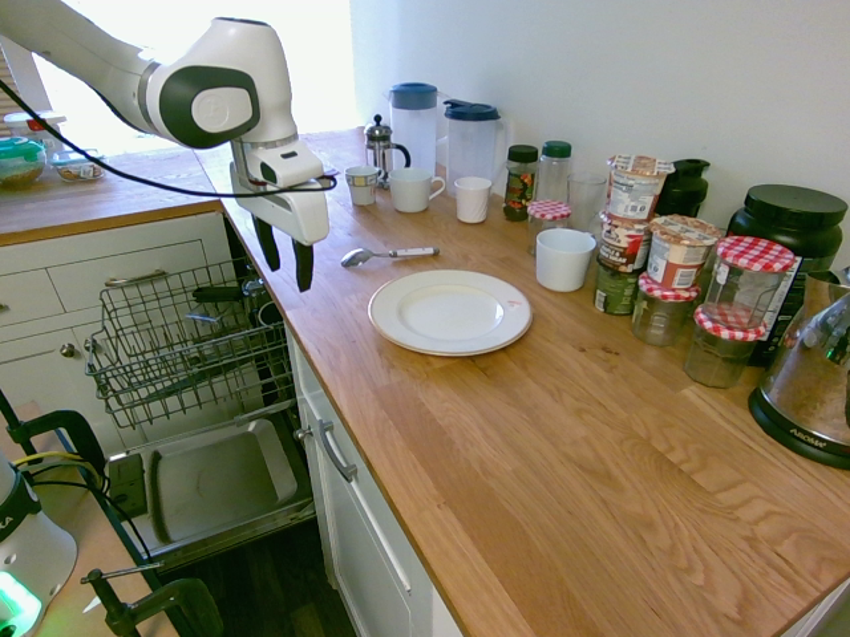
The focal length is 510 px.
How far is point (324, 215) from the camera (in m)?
0.668
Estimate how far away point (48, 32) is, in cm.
51.5
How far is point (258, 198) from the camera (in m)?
0.718
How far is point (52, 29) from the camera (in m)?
0.517
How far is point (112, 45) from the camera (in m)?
0.570
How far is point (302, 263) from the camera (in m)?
0.727
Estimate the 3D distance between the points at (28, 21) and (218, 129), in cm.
18.6
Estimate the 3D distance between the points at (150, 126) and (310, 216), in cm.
19.9
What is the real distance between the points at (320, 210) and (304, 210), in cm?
2.3
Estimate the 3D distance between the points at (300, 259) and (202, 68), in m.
0.262
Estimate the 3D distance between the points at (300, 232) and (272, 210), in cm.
6.9
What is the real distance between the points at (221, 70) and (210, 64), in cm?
1.3
